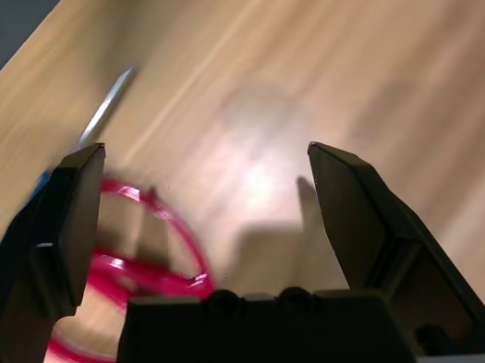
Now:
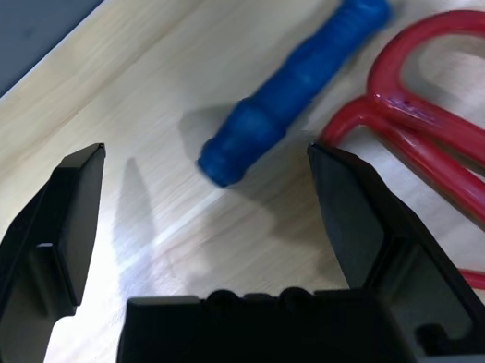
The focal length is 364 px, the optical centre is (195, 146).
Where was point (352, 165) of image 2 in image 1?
on the gripper
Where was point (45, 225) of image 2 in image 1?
on the gripper
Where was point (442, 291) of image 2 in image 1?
on the gripper
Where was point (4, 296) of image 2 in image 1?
on the gripper
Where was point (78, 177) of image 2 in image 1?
on the gripper
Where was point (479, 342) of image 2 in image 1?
on the gripper
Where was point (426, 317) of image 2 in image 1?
on the gripper
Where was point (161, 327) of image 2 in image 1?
on the gripper
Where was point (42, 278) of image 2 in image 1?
on the gripper
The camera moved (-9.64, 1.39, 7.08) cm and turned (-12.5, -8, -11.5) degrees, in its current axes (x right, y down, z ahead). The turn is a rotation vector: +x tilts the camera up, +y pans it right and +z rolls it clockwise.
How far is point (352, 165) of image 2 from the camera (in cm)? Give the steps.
Match in image 1: it moves with the camera, so can't triangulate
Estimated depth ≈ 10.1 cm
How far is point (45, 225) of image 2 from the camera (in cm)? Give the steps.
Match in image 1: it moves with the camera, so can't triangulate
Estimated depth ≈ 8.1 cm
